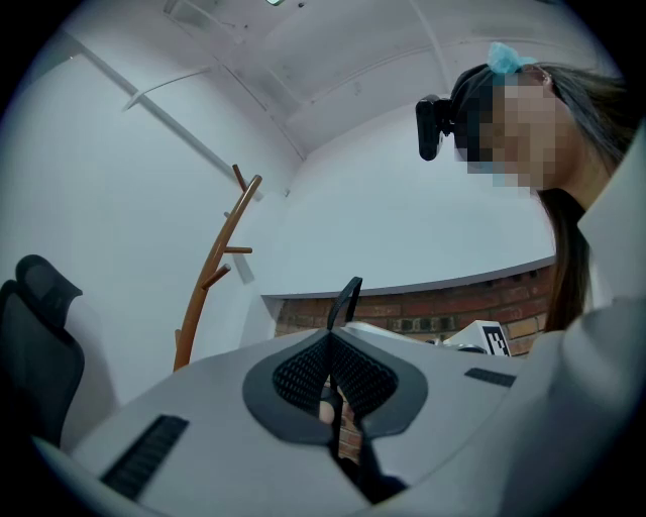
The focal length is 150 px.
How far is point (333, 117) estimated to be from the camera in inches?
51.27

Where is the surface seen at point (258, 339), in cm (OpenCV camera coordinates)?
(-37.2, 48.1, 77.6)

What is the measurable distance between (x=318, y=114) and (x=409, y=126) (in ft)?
3.244

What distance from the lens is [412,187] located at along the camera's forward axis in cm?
61.3

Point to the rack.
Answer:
(214, 268)

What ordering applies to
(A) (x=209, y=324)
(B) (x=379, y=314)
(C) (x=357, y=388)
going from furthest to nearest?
(A) (x=209, y=324), (B) (x=379, y=314), (C) (x=357, y=388)

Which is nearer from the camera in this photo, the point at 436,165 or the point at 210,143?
the point at 436,165

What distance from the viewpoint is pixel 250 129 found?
3.456 feet

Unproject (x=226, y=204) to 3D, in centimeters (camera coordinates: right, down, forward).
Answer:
(-66.2, -35.6, 91.0)

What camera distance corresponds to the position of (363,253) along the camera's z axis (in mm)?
601

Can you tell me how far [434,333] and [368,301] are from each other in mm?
280

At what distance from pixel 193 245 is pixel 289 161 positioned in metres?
1.254

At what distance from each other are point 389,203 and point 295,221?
2.045ft

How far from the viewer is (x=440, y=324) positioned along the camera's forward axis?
417 millimetres

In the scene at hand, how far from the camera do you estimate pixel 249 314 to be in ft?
2.518

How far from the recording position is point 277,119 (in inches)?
51.48

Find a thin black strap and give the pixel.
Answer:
(348, 302)

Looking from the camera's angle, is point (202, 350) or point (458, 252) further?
point (202, 350)

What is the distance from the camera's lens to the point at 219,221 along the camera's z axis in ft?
2.804
